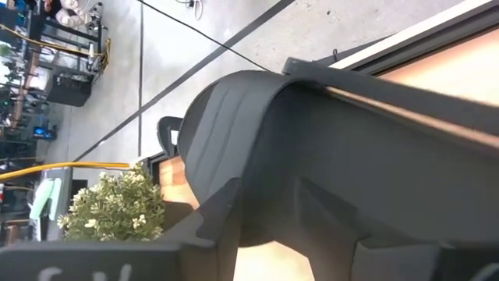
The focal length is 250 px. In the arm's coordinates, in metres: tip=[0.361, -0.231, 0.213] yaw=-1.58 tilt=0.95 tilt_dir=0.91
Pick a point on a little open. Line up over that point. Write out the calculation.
Little open: pixel (265, 194)
Spot straight below the gripper: (421, 183)
Error right in the image: about -0.026 m
Error up in the image: about -0.006 m
Image right, in the arm's axes = (cos(yaw), sin(yaw)) = (cos(-1.58), sin(-1.58)) = (-0.009, -1.000)
Image up, in the arm's axes = (-sin(yaw), cos(yaw)) = (1.000, -0.009)
Move = error right * image right + error up * image up = -0.026 * (-0.009, -1.000) + (-0.006) * (1.000, -0.009) = (-0.006, 0.026) m
Target = tip + move = (0.361, -0.231) + (-0.006, 0.026) = (0.355, -0.205) m
Length of the move = sqrt((-0.006)^2 + 0.026^2) = 0.027 m
Lined up already (within 0.02 m)? 0.027 >= 0.02, so no
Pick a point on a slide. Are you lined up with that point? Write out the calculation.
Slide: pixel (257, 117)
Spot straight below the gripper: (421, 183)
Error right in the image: about -0.019 m
Error up in the image: about 0.036 m
Image right, in the arm's axes = (cos(yaw), sin(yaw)) = (cos(-1.58), sin(-1.58)) = (-0.009, -1.000)
Image up, in the arm's axes = (-sin(yaw), cos(yaw)) = (1.000, -0.009)
Move = error right * image right + error up * image up = -0.019 * (-0.009, -1.000) + 0.036 * (1.000, -0.009) = (0.036, 0.019) m
Target = tip + move = (0.361, -0.231) + (0.036, 0.019) = (0.397, -0.212) m
Length of the move = sqrt(0.036^2 + 0.019^2) = 0.041 m
Lined up (within 0.02 m)? 0.041 >= 0.02, so no
